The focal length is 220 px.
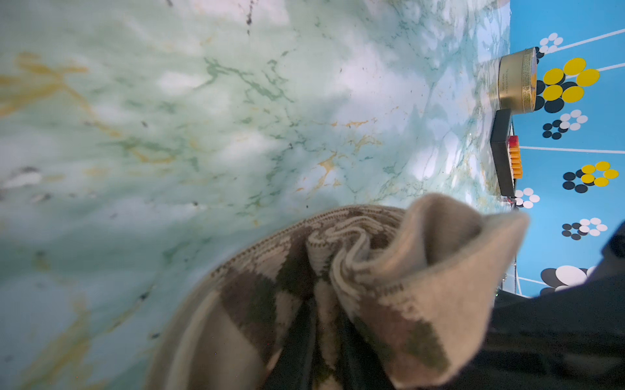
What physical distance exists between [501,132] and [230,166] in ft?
1.310

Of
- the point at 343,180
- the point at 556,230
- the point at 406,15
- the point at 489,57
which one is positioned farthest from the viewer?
the point at 556,230

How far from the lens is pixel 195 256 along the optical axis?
0.068 m

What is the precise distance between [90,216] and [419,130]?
7.06 inches

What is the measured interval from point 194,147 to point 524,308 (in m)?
0.110

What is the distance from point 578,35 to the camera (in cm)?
39.5

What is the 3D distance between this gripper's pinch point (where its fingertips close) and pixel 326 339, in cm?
1.6

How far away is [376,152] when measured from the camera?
13.1 cm

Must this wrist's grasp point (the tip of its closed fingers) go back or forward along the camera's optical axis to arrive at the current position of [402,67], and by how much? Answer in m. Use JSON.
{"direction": "forward", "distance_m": 0.054}

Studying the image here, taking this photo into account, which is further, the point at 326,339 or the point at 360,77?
the point at 360,77

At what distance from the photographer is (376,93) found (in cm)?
12.9

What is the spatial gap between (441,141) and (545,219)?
1.648 feet

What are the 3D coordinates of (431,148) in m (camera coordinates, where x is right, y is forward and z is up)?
(0.090, 0.186, 0.025)

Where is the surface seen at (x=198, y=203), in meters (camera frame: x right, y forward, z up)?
(-0.040, 0.068, -0.007)

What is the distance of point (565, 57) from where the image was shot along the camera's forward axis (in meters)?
0.413

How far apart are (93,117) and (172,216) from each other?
2.9 cm

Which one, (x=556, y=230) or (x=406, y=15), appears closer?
(x=406, y=15)

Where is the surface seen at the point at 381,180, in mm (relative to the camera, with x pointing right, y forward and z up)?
(34, 136, 0)

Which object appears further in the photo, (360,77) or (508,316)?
(360,77)

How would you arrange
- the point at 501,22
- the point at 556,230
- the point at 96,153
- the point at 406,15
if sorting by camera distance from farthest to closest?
the point at 556,230 > the point at 501,22 > the point at 406,15 > the point at 96,153

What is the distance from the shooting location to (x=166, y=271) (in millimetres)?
63

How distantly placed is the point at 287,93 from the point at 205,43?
1.22 inches

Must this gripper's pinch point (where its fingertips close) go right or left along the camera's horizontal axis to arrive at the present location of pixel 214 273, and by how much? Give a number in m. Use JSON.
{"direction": "left", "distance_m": 0.035}

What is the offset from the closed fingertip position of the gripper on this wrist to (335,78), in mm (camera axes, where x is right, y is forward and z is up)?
(6, 12, 97)

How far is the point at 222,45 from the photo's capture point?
71 millimetres

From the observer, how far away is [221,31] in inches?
2.77

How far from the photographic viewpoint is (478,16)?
0.879ft
